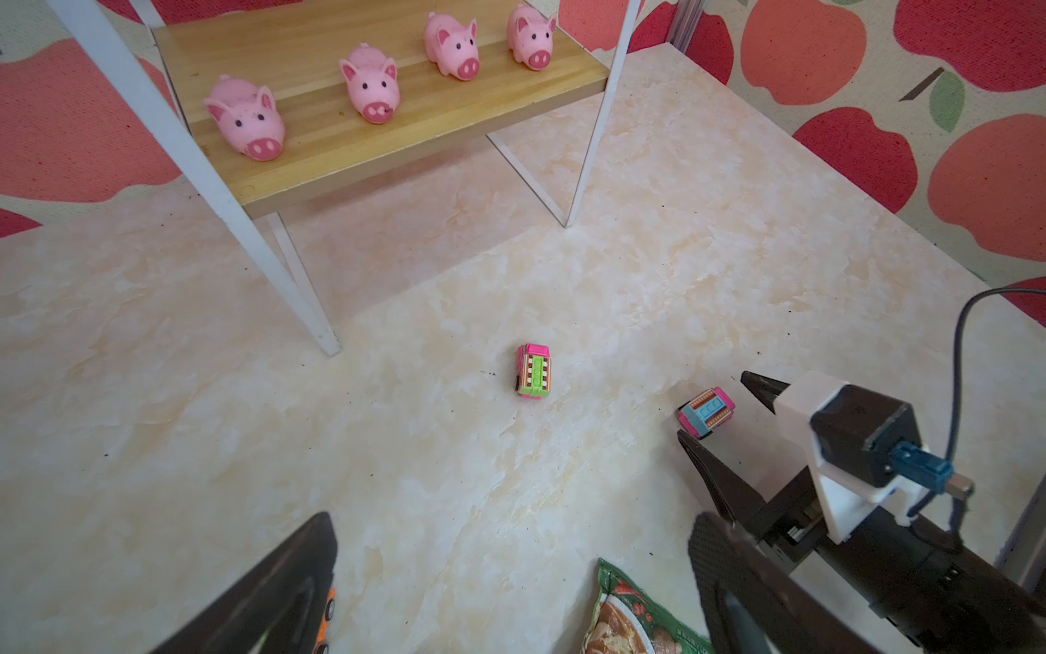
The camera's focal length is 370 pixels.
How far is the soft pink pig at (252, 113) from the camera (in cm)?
19.7
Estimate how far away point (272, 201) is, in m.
0.208
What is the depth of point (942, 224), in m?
0.515
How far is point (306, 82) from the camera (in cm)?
25.5
